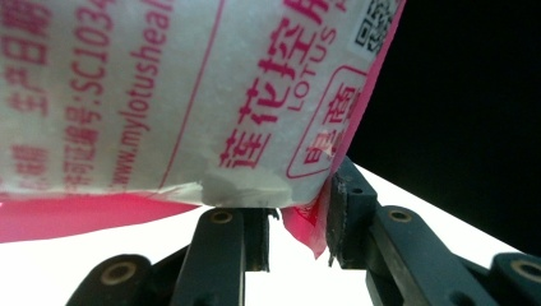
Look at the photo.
- closer: the surface at (453, 276) or the surface at (346, 205): the surface at (453, 276)
- the surface at (232, 174) depth (from camera): 6 cm
- the surface at (402, 218)-the surface at (124, 23) closer to camera: the surface at (124, 23)
